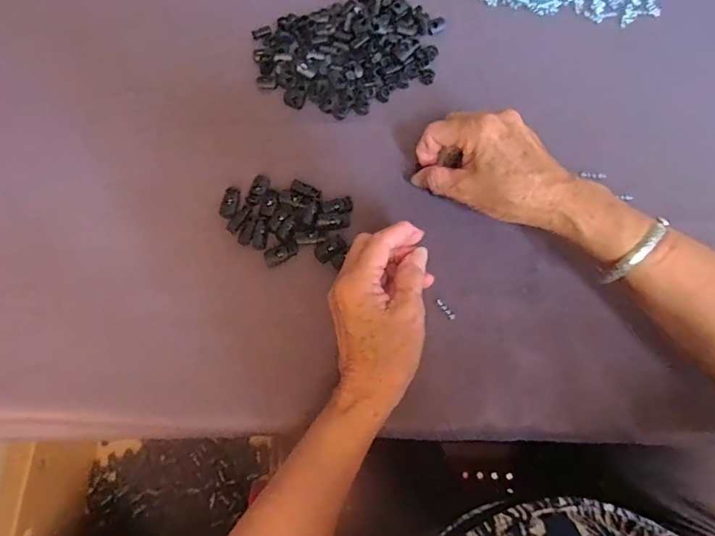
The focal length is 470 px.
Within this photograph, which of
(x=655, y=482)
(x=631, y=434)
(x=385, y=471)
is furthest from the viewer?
(x=385, y=471)

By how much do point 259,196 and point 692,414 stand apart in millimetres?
376

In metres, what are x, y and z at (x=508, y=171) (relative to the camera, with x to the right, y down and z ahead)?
(0.109, -0.071, 0.356)

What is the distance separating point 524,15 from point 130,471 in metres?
0.89

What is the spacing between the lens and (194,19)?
0.64 m

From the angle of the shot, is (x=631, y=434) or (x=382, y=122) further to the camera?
(x=382, y=122)

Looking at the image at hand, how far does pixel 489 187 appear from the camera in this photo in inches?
14.36

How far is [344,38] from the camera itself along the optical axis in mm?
485

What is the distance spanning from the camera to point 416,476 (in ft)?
1.77

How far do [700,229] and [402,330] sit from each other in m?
0.31

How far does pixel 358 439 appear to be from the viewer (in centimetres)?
30.5

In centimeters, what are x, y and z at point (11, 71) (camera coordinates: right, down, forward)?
(-43.2, -24.6, 55.1)

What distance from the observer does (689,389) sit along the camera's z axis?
1.213ft

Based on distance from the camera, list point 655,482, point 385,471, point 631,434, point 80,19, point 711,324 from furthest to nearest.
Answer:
point 80,19 → point 385,471 → point 655,482 → point 631,434 → point 711,324

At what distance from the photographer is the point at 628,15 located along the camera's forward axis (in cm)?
53.1

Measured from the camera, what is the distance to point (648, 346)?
1.230 feet

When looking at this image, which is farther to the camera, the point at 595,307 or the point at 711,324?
the point at 595,307

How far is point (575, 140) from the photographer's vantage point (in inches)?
20.31

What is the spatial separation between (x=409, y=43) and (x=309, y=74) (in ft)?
0.36

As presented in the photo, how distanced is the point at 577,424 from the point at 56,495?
0.76m

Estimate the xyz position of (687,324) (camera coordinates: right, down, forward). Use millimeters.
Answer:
(211, 36, 325)

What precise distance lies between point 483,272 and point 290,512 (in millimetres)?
235

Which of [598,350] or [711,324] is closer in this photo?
[711,324]
